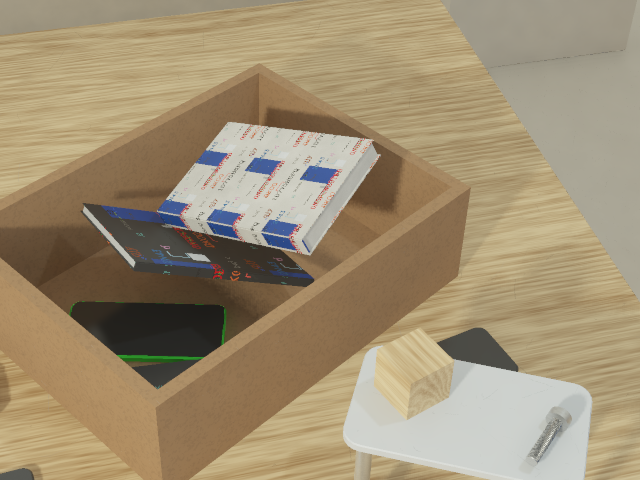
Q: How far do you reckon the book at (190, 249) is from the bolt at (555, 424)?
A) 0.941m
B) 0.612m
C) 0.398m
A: C) 0.398m
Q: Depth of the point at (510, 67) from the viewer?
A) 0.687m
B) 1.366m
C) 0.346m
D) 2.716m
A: D) 2.716m
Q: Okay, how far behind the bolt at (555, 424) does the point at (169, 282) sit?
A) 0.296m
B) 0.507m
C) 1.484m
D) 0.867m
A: A) 0.296m
